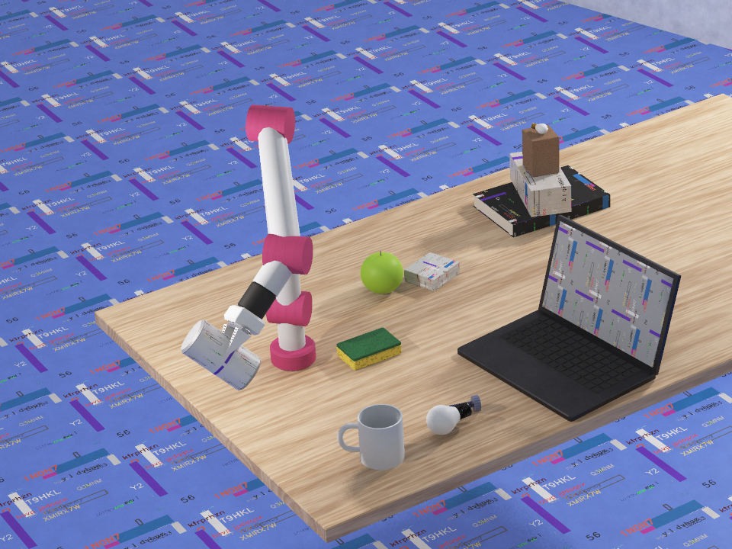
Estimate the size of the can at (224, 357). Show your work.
Physical size ≈ 13.0 cm
Edges: (188, 333), (253, 376)
Apparent size = sqrt((253 - 188)^2 + (376 - 333)^2) = 78 px
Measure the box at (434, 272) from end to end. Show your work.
Physical size ≈ 8.4 cm
Edges: (411, 264), (451, 278)
Apparent size = sqrt((451 - 411)^2 + (278 - 264)^2) = 42 px
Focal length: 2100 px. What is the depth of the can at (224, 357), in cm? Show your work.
Distance from the camera = focal length * physical size / apparent size = 2100 * 13.0 / 78 = 350.0 cm
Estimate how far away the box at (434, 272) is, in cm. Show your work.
Distance from the camera = focal length * physical size / apparent size = 2100 * 8.4 / 42 = 420.0 cm
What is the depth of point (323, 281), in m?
4.152
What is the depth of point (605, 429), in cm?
525.3
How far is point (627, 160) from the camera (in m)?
4.535
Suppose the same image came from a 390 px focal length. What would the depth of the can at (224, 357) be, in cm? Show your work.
Distance from the camera = focal length * physical size / apparent size = 390 * 13.0 / 78 = 65.0 cm
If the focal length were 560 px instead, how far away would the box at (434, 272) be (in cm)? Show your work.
Distance from the camera = focal length * physical size / apparent size = 560 * 8.4 / 42 = 112.0 cm
